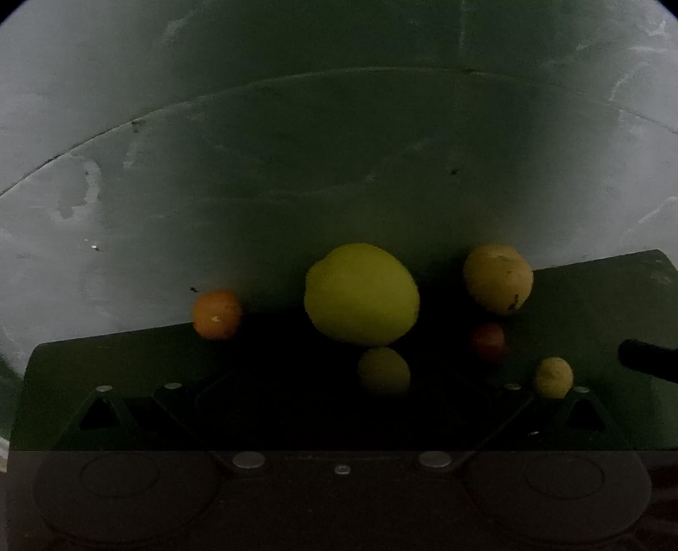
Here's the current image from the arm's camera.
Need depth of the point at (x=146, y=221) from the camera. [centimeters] It's roughly 15.0 cm from the lens.
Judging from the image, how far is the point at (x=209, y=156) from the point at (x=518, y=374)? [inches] Just about 8.3 in.
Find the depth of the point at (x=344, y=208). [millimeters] 168 mm from the camera.
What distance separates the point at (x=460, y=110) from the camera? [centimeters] It's about 13.1 cm away.
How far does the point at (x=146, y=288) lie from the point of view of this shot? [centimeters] 18.7 cm or so.
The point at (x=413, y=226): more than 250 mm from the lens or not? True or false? False
